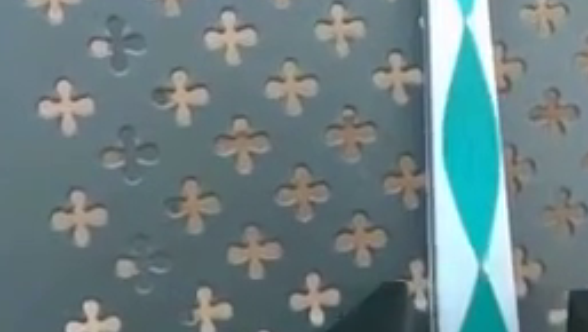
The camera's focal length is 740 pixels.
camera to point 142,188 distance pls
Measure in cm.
11.3
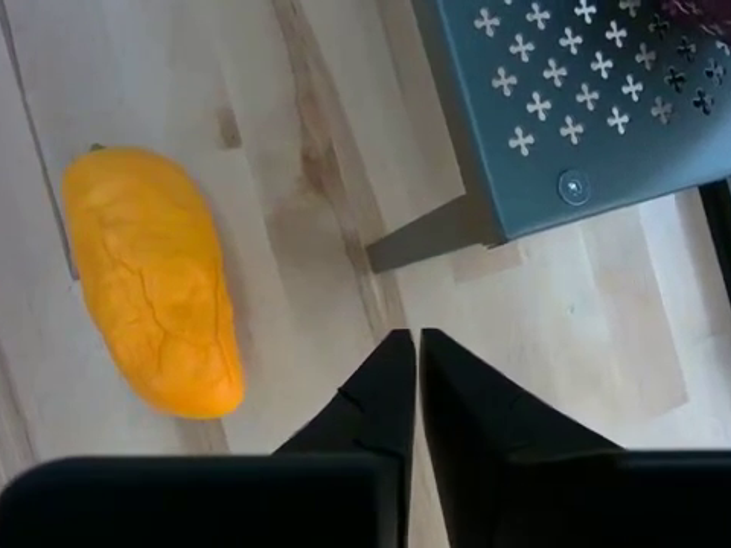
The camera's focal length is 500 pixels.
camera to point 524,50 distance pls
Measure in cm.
12.9
